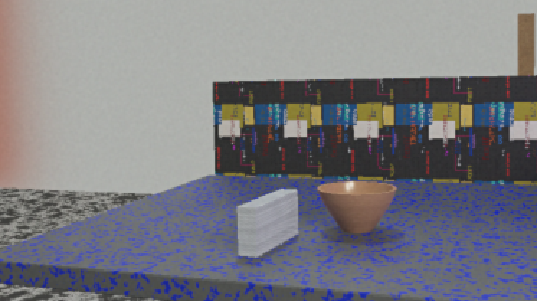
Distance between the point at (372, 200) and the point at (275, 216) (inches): 5.4 inches
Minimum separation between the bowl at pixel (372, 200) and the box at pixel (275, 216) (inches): 1.2 inches
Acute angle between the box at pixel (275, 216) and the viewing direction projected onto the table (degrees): 25°
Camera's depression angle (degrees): 7°
